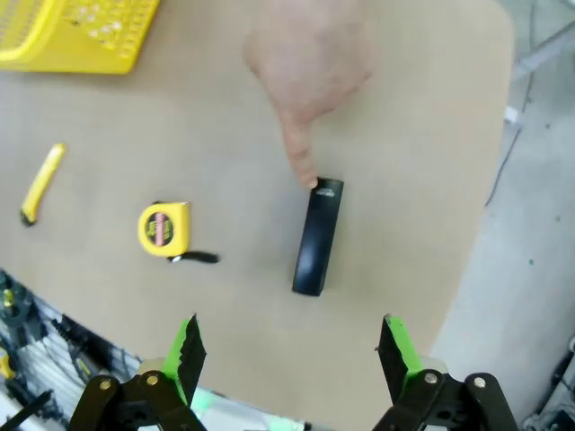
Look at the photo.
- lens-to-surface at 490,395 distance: 84 mm.
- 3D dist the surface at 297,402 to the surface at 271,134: 323 mm.
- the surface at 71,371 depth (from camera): 599 mm.
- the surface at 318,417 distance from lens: 366 mm.
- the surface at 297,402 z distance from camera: 368 mm.
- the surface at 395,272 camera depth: 338 mm.
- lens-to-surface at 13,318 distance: 570 mm.
